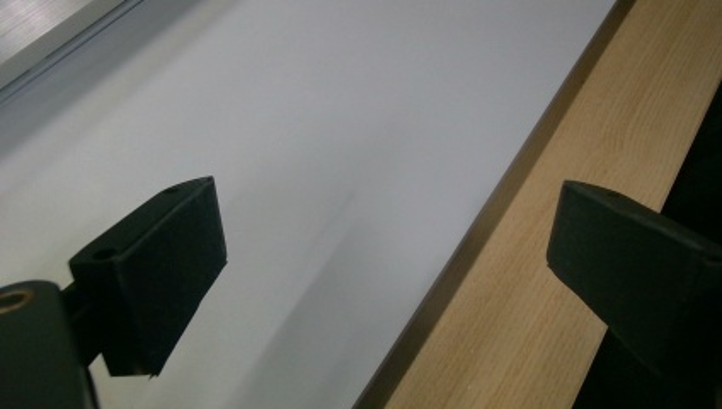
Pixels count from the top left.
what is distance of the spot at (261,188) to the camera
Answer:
15.5cm
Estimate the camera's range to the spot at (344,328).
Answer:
12.3cm
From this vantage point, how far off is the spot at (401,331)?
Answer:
12.0cm
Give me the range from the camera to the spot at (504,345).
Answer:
12.9cm
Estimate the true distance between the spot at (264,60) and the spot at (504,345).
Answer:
17.4cm
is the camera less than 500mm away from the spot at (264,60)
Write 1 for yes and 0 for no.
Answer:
1
